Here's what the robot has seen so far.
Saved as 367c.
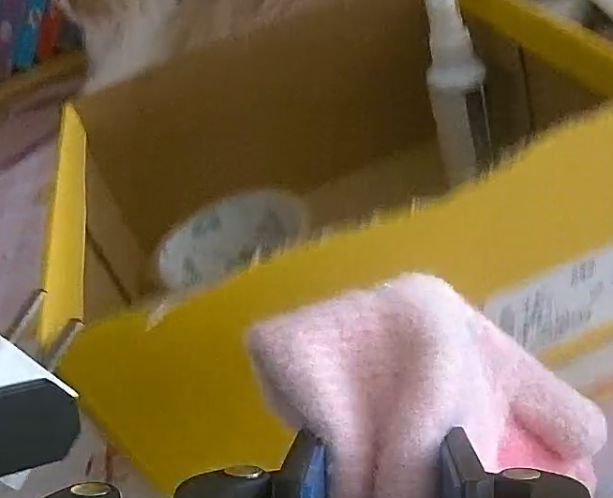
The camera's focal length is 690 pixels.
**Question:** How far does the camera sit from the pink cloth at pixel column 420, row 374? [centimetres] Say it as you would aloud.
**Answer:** Fourteen centimetres.

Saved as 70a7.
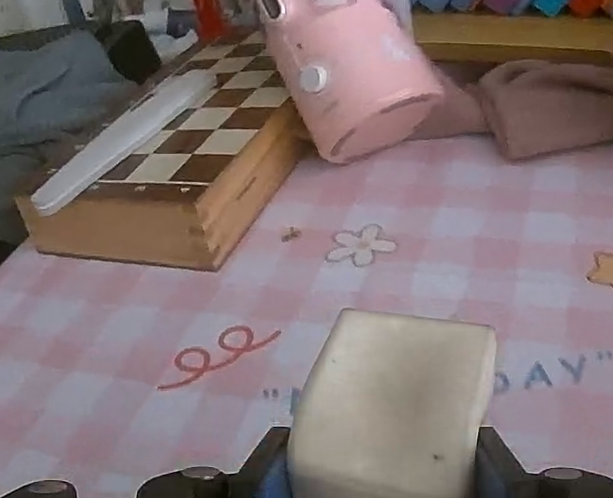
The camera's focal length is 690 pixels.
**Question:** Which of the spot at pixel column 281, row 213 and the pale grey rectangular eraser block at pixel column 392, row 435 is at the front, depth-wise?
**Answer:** The pale grey rectangular eraser block at pixel column 392, row 435.

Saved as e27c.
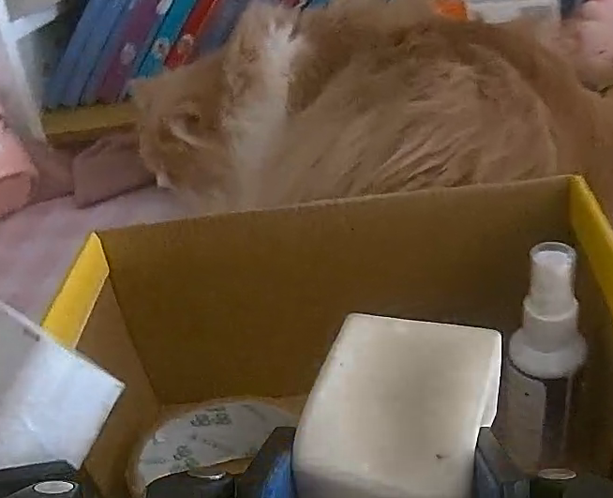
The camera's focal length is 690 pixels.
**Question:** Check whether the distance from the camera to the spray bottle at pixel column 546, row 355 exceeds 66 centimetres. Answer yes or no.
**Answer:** No.

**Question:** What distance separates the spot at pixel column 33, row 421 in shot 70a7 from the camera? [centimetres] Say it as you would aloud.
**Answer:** Thirty-two centimetres.

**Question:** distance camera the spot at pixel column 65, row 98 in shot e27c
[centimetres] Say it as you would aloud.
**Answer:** Seventy-nine centimetres.

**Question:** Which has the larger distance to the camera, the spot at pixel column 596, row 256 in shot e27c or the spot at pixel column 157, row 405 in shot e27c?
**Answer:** The spot at pixel column 157, row 405 in shot e27c.

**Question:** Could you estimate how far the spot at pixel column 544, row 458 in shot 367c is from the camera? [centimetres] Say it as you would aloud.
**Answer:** Fourteen centimetres.

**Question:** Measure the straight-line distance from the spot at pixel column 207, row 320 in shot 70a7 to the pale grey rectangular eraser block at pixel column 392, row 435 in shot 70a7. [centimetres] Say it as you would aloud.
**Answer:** Twenty-five centimetres.

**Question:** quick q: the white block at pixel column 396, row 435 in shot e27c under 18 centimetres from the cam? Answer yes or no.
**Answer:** Yes.

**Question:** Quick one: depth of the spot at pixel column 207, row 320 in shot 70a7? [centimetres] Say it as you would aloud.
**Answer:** Thirty-six centimetres.

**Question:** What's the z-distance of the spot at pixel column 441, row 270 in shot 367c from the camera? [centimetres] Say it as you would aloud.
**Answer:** Twenty-four centimetres.

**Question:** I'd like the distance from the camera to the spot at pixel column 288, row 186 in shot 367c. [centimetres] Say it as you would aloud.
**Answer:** Forty-five centimetres.

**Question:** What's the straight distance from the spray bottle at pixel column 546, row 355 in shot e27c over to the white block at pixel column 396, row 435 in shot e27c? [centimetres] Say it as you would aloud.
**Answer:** Sixteen centimetres.

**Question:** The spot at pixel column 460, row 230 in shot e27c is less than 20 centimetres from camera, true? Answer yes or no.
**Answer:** No.

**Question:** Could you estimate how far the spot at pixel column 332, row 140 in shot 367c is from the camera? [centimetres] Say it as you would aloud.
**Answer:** Forty-four centimetres.

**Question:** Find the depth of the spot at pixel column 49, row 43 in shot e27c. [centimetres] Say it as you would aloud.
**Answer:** Seventy-six centimetres.

